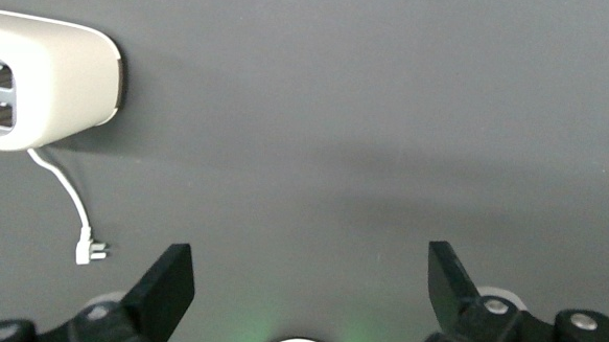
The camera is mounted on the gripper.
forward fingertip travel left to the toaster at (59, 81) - 27 cm.
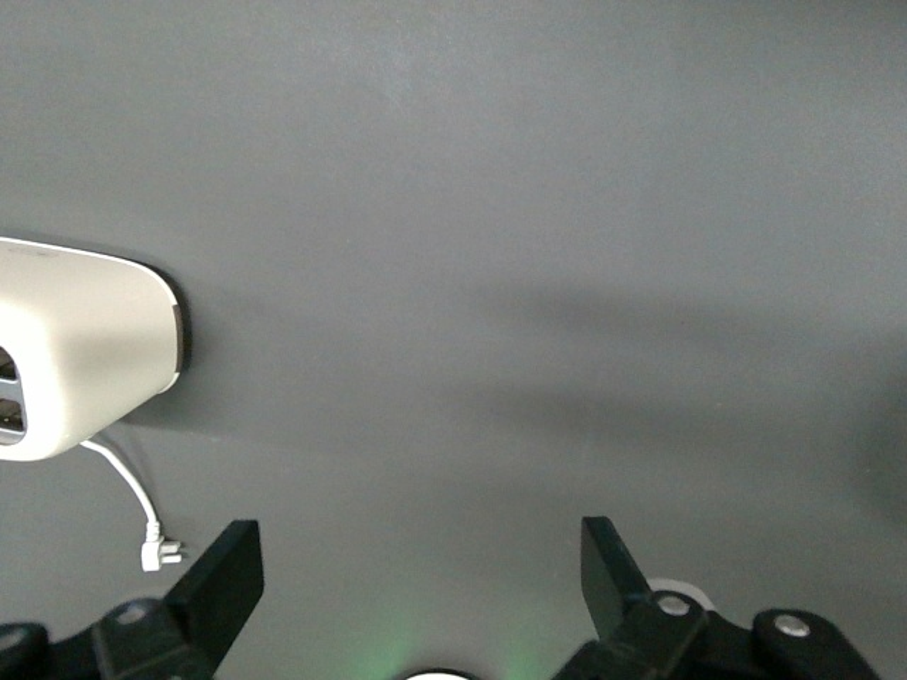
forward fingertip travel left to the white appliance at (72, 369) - 23 cm.
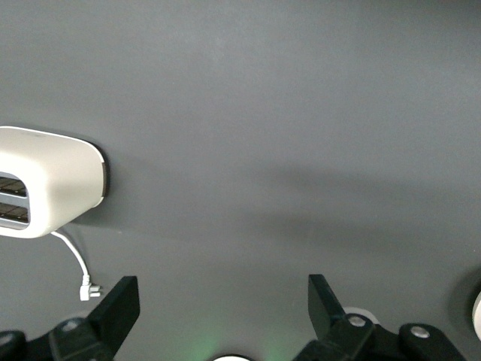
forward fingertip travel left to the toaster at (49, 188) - 25 cm.
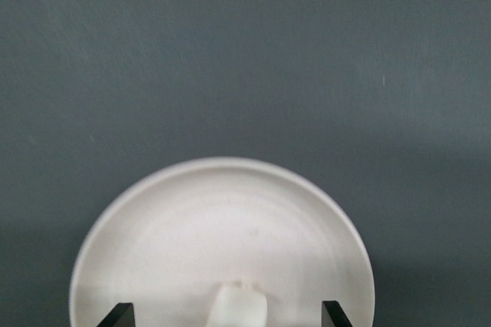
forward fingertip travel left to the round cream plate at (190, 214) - 7 cm.
